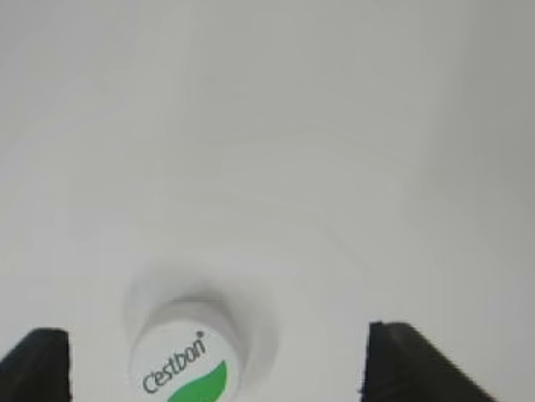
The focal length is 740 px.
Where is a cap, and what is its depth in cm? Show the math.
Location: (215, 390)
Opposite edges: (131, 357), (243, 357)
Span in pixels = 243 - 131 = 112 px
Physical span ≈ 3.0 cm
Depth = focal length * physical span / span in pixels = 740 * 3.0 / 112 = 19.8 cm
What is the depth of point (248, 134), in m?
0.191
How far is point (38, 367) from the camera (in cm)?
10.1
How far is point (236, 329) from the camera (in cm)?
20.5
